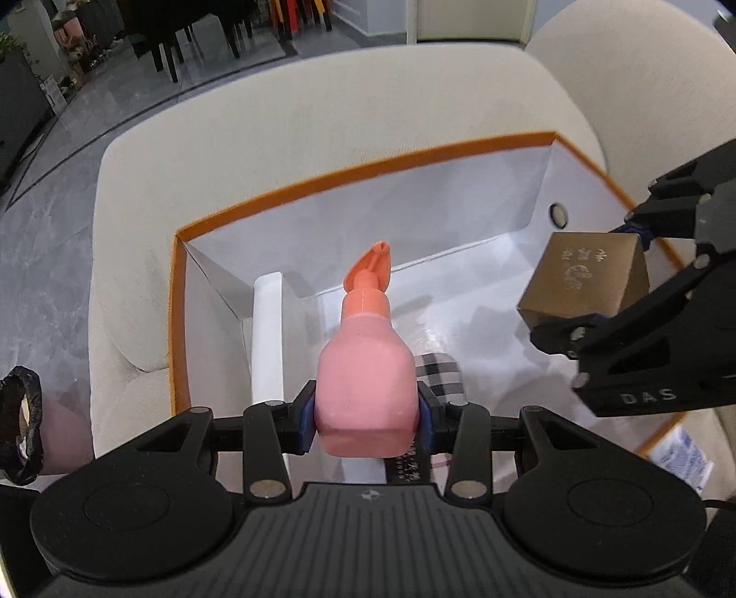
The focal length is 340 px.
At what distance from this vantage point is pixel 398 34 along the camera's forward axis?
52.04 inches

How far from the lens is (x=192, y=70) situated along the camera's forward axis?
142.9 centimetres

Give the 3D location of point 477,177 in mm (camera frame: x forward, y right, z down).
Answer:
(233, 76, -97)

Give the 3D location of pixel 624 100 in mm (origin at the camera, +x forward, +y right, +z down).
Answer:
(267, 294, -245)

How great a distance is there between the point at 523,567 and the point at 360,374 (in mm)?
84

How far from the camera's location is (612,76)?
266mm

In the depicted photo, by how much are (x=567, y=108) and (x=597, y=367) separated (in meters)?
0.38

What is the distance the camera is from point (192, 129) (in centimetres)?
27.6

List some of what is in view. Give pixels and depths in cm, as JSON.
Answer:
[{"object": "pink bottle", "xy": [366, 368], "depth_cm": 11.8}, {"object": "cream sofa", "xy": [276, 120], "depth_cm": 27.8}, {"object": "white divider", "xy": [268, 341], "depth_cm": 20.1}, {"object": "open box", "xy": [368, 168], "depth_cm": 20.3}, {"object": "plaid case", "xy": [442, 375], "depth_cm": 21.3}, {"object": "gold cube", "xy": [587, 281], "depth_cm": 13.8}]

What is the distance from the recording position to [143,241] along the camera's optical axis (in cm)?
25.0

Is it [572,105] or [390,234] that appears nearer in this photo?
[390,234]

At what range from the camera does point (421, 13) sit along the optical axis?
48.32 inches

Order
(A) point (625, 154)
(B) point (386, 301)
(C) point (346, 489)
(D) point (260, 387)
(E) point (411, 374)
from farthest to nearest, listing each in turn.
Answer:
(A) point (625, 154)
(D) point (260, 387)
(B) point (386, 301)
(E) point (411, 374)
(C) point (346, 489)

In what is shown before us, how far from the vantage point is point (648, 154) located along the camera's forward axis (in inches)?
10.42

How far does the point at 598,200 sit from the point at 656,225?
8.3 centimetres

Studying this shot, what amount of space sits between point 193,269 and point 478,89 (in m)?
0.33

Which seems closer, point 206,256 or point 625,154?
point 206,256

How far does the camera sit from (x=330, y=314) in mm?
270
